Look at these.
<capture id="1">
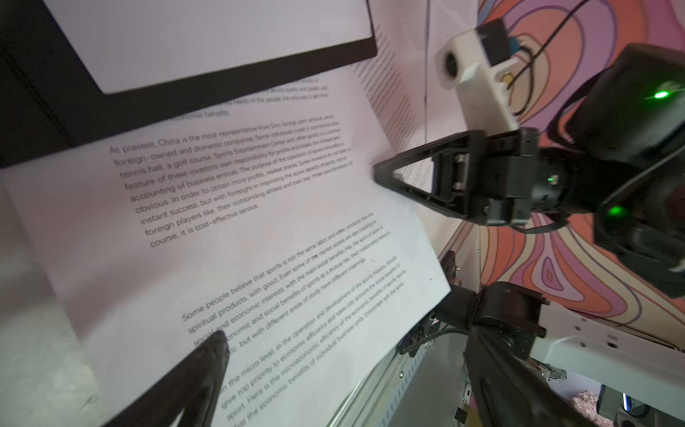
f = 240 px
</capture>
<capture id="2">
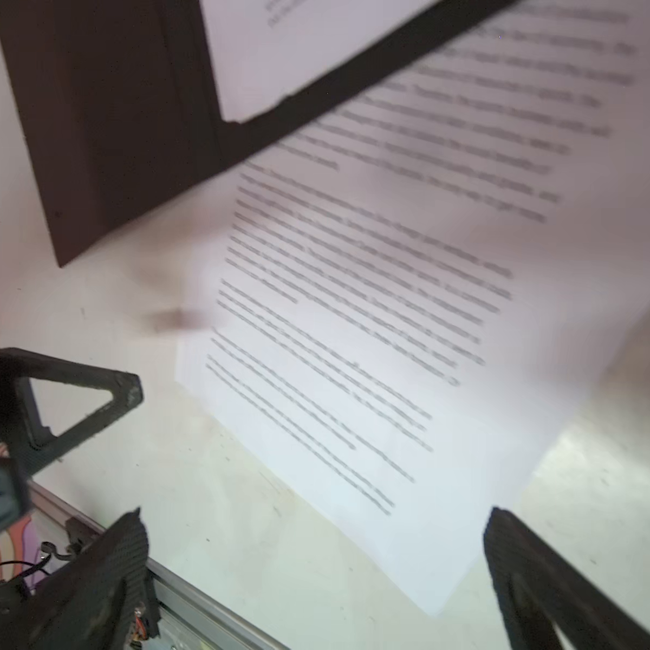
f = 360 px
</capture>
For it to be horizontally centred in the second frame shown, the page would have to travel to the left.
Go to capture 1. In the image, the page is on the left.
